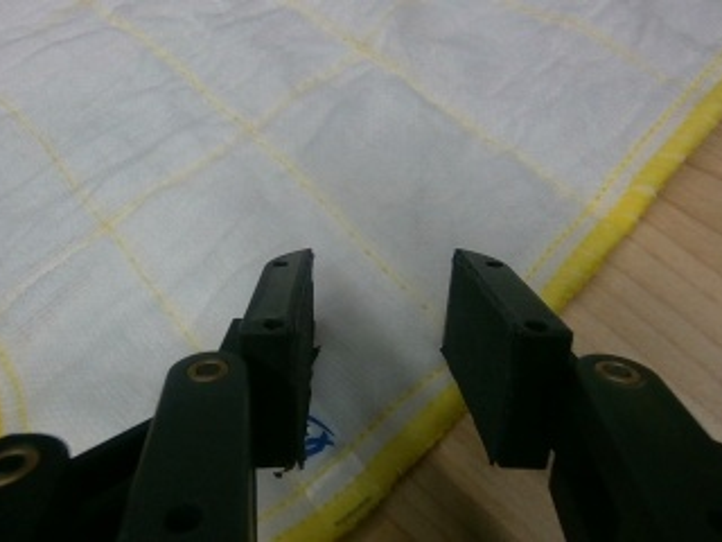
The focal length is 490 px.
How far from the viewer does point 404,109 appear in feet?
0.483

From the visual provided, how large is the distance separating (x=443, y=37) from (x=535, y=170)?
59 millimetres

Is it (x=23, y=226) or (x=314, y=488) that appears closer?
(x=314, y=488)

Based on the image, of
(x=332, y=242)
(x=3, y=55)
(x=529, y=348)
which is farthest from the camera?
(x=3, y=55)

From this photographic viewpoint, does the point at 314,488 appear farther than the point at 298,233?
No

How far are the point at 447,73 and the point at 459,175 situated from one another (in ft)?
0.129

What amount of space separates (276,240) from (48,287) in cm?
6.1

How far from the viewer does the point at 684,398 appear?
0.109m

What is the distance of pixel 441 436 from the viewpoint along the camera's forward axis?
0.351 ft

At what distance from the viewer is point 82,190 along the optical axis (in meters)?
0.138

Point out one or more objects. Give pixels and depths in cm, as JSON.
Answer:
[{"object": "cloth", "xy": [195, 136], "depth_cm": 14.6}]

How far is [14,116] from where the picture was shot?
0.153 metres

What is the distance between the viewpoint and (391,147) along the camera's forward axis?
0.141 metres

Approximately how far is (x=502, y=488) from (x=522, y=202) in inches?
2.79

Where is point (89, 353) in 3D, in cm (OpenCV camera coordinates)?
(-6.7, 2.0, 11.6)

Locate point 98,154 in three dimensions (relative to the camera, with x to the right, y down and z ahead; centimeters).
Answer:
(-8.0, -3.5, 14.4)

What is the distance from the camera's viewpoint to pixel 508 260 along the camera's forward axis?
12.5 centimetres

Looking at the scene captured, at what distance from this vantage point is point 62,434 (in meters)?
0.108
